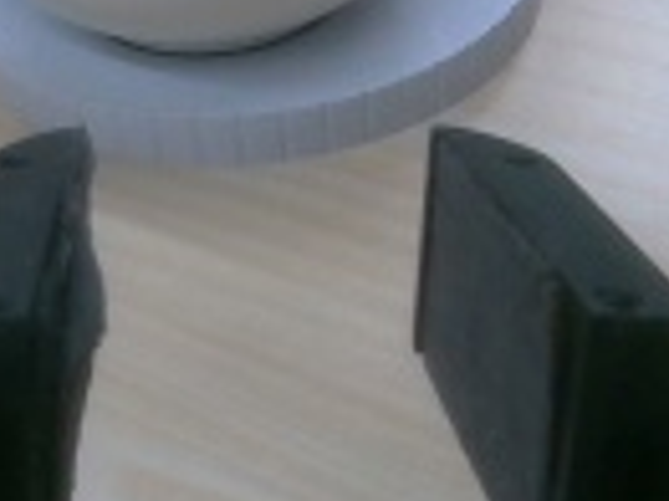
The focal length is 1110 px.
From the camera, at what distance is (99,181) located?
0.265m

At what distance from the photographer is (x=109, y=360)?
227mm

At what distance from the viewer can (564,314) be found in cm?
7.8

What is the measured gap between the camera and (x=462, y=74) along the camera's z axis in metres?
0.278

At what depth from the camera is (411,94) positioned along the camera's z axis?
0.270 metres

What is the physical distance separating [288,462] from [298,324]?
33mm

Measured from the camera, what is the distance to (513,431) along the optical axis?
86mm

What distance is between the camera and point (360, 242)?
25.0 centimetres

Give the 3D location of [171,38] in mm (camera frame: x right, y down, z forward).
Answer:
(-38, -49, 253)

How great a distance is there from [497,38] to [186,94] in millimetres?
80

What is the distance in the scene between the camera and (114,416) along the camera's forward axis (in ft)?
0.713

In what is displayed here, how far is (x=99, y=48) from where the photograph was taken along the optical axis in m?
0.278

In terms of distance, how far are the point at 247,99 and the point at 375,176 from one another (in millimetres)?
35

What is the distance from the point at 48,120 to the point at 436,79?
0.097 meters

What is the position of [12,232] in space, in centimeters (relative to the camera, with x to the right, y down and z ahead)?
(-2.5, -0.1, 8.3)

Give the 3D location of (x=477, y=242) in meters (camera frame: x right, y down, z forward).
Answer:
(0.011, -0.001, 0.092)
